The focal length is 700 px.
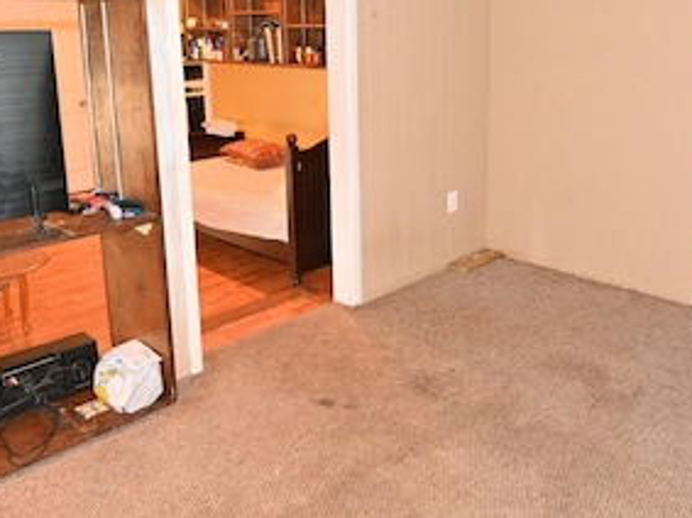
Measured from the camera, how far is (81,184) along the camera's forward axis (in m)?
6.33

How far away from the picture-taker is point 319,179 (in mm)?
4323

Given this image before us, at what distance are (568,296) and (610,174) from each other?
2.49ft

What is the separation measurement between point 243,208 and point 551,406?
2514mm

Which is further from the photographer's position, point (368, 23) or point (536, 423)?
point (368, 23)

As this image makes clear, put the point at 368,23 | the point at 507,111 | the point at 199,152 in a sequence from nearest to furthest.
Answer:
the point at 368,23 < the point at 507,111 < the point at 199,152

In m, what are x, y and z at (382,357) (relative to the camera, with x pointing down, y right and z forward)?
(0.45, 0.19, 3.40)

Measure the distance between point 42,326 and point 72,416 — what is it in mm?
1140

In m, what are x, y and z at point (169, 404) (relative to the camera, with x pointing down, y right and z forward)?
(0.58, -0.71, 3.09)

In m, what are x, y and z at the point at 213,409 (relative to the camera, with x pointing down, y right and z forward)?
(0.60, -0.53, 3.06)

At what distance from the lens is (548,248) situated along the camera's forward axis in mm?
4389

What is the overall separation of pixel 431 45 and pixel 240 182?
1873 millimetres

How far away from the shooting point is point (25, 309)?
151 inches

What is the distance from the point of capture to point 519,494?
2.43 meters

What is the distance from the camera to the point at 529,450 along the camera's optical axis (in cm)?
266

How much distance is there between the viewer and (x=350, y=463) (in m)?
2.65

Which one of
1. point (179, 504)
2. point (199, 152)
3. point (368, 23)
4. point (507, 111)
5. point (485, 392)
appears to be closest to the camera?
point (179, 504)

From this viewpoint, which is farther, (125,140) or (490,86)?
(490,86)

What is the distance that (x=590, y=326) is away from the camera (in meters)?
3.60

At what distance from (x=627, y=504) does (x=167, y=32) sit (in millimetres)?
2475

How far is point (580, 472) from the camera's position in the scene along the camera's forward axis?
8.26 ft

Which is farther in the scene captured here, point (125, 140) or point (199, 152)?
point (199, 152)

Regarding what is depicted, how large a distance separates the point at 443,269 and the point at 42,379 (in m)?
2.39
